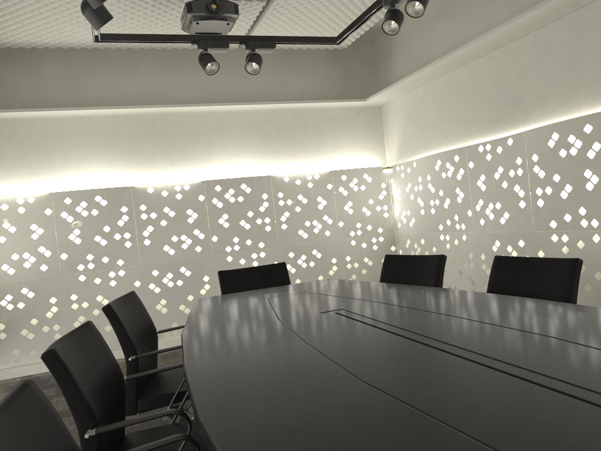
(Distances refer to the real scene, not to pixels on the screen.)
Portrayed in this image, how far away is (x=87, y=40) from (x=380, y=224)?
9.69 feet

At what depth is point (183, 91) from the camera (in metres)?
4.55

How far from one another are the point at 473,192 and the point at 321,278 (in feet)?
5.55

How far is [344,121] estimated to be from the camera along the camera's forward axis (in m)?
5.05

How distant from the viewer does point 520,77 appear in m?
3.43

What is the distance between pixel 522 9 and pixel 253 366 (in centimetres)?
310

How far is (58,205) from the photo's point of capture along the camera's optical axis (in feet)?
13.3

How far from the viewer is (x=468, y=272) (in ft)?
13.3

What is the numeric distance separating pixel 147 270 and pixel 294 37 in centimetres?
225

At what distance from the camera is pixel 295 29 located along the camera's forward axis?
4.14 metres

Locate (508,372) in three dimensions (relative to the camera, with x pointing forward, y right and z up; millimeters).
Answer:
(1071, 428, -302)

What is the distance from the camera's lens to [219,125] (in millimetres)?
4646

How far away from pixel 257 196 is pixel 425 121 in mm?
1601

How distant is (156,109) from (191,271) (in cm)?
137

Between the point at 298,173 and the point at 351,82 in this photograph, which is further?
the point at 351,82

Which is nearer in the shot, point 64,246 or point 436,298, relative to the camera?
point 436,298

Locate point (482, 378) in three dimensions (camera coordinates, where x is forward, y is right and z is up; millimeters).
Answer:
(1049, 366, -308)

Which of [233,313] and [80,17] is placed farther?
[80,17]

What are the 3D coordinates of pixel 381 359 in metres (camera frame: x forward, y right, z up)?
(1.26, 0.20, -0.32)

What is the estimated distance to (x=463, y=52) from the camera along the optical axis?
11.8ft

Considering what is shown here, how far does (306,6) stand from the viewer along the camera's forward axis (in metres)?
3.69

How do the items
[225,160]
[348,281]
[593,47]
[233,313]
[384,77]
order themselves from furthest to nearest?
[384,77] > [225,160] > [593,47] > [348,281] > [233,313]

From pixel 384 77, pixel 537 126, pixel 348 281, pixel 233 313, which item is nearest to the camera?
pixel 233 313
